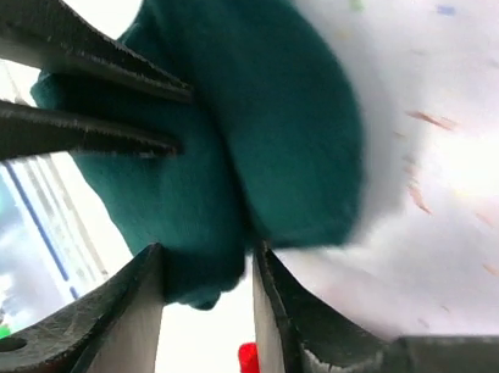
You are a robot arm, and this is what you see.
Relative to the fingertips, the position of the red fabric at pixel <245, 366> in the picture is lower.
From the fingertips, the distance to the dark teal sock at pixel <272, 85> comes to 6.0 cm.
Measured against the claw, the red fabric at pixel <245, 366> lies right.
